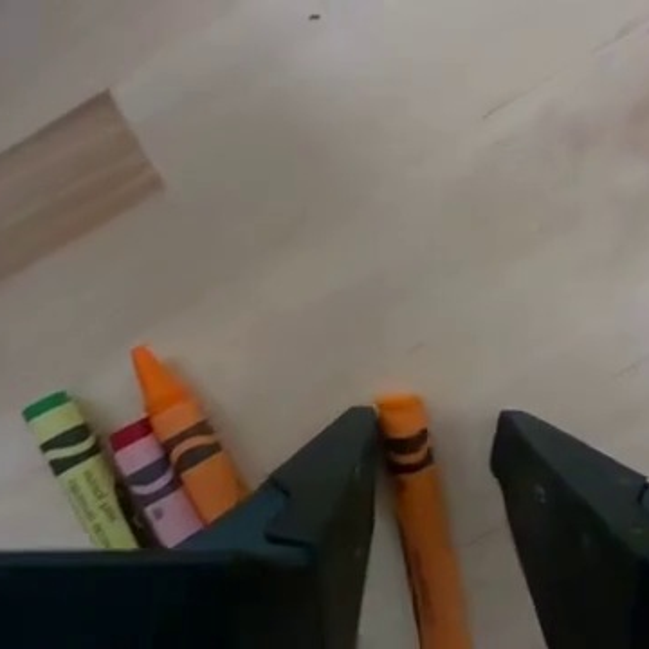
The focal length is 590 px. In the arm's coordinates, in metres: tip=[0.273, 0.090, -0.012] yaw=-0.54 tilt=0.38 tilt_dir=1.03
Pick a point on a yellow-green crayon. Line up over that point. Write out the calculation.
Yellow-green crayon: at (53, 417)
Where the gripper would land: (442, 431)
Gap right in the image ≈ -0.072 m
Gap up in the image ≈ 0.003 m
Image right, in the arm's axes = (cos(yaw), sin(yaw)) = (cos(-0.54), sin(-0.54)) = (0.858, -0.514)
Image up, in the arm's axes = (-sin(yaw), cos(yaw)) = (0.514, 0.858)
Move = gap right * image right + gap up * image up = -0.072 * (0.858, -0.514) + 0.003 * (0.514, 0.858) = (-0.060, 0.040) m
Target = tip + move = (0.273, 0.090) + (-0.060, 0.040) = (0.213, 0.130) m
Length of the move = sqrt((-0.060)^2 + 0.040^2) = 0.072 m
Lined up before moving (within 0.02 m)? 0.072 >= 0.02, so no
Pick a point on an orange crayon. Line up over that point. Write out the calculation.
Orange crayon: at (429, 556)
Where the gripper would land: (442, 431)
Gap right in the image ≈ -0.003 m
Gap up in the image ≈ -0.023 m
Image right, in the arm's axes = (cos(yaw), sin(yaw)) = (cos(-0.54), sin(-0.54)) = (0.858, -0.514)
Image up, in the arm's axes = (-sin(yaw), cos(yaw)) = (0.514, 0.858)
Move = gap right * image right + gap up * image up = -0.003 * (0.858, -0.514) + (-0.023) * (0.514, 0.858) = (-0.014, -0.018) m
Target = tip + move = (0.273, 0.090) + (-0.014, -0.018) = (0.259, 0.072) m
Length of the move = sqrt((-0.014)^2 + (-0.018)^2) = 0.023 m
Lined up before moving (within 0.02 m)? 0.023 >= 0.02, so no
